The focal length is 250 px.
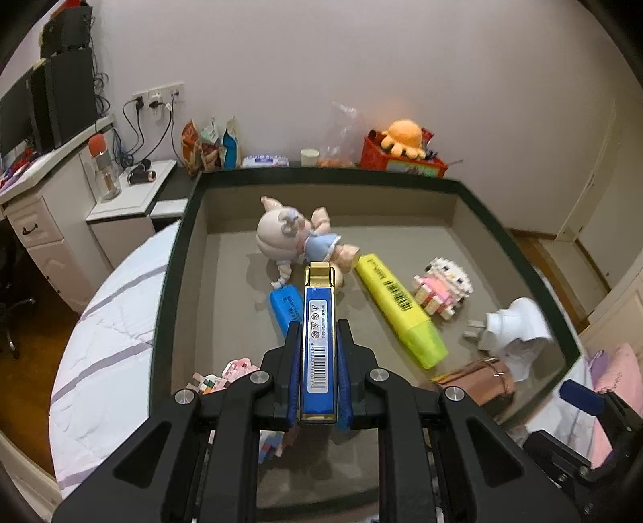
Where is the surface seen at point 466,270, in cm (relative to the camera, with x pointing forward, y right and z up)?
(22.5, 15.8, -0.5)

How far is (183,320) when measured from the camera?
13.1 centimetres

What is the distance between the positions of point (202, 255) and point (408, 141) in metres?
0.925

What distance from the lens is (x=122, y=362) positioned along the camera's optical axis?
124mm

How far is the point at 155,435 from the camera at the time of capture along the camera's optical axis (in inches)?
1.90

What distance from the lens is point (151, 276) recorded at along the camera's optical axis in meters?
0.176

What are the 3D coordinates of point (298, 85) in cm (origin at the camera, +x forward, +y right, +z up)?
(78.7, -6.8, 70.5)

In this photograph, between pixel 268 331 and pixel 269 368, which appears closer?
pixel 269 368

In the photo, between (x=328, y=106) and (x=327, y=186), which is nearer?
(x=327, y=186)

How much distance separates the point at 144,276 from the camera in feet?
0.576

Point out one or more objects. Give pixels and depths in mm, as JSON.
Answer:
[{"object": "doll", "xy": [289, 237], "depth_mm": 165}]

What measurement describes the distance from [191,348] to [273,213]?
4.15 inches

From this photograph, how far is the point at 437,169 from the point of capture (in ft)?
2.931

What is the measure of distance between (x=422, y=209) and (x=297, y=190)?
14.1 cm

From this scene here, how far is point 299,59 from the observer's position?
2.313 feet

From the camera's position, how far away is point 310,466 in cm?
10.4

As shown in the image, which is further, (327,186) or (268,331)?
(327,186)

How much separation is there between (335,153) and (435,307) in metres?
0.910
